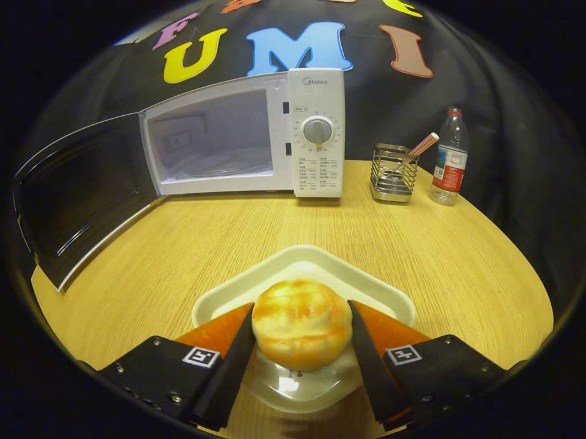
Estimate how far from the lens the white microwave located at 316,131 is. Answer: about 24.6cm
Which lies at the greater depth: the spot at 160,311 or the striped-handled utensil located at 420,147? Answer: the striped-handled utensil located at 420,147
What distance separates the wooden counter located at 163,256 from the white microwave located at 316,131? Answer: about 29.2cm
Range to the wooden counter located at 163,256? Answer: about 23.9cm
